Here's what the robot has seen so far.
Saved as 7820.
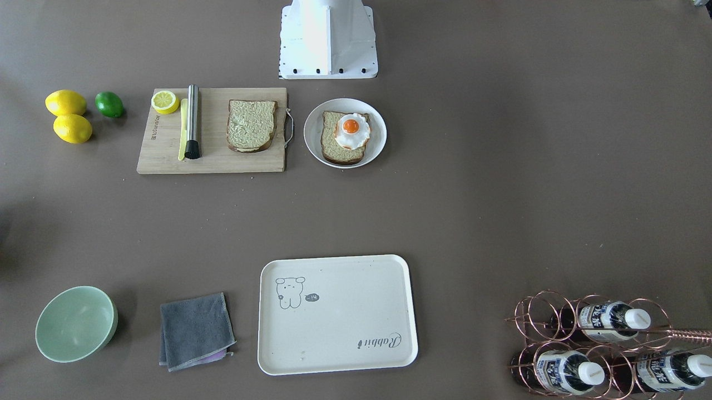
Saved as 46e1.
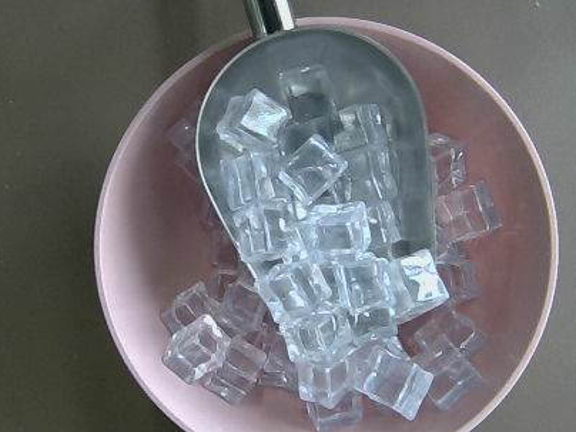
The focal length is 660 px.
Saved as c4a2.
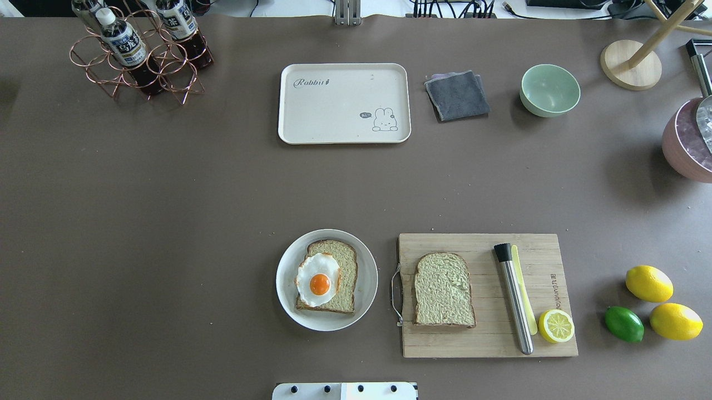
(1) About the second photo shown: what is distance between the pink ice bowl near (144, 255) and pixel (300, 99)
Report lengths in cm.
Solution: 11
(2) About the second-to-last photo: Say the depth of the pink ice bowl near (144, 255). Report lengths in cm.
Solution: 33
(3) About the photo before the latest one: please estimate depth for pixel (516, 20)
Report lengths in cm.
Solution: 39
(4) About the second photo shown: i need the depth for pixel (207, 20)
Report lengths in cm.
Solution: 39
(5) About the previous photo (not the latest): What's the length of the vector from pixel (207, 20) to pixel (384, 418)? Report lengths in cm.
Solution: 24
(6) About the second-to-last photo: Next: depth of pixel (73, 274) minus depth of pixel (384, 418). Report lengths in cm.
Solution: 6
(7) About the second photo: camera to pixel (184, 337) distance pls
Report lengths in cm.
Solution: 31
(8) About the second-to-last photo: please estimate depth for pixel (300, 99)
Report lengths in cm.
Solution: 29
